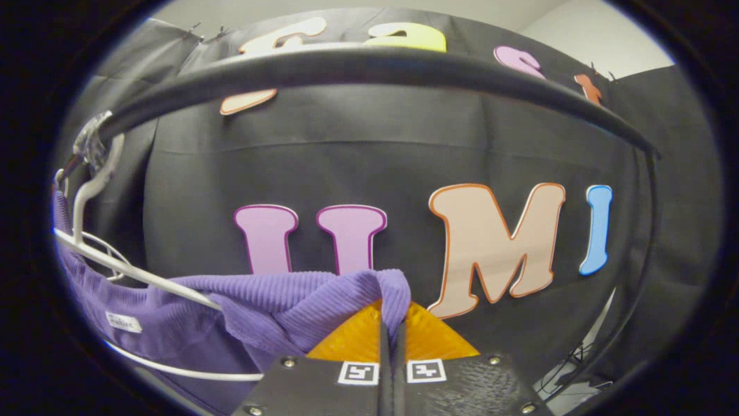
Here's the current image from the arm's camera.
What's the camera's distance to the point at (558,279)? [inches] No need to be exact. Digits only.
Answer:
15
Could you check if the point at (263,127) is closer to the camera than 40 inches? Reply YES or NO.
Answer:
YES
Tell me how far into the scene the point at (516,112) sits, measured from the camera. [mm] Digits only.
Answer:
400
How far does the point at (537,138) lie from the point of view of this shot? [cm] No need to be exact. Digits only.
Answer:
39
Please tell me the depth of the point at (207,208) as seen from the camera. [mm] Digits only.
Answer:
395
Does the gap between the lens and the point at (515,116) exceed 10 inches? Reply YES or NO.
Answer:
YES
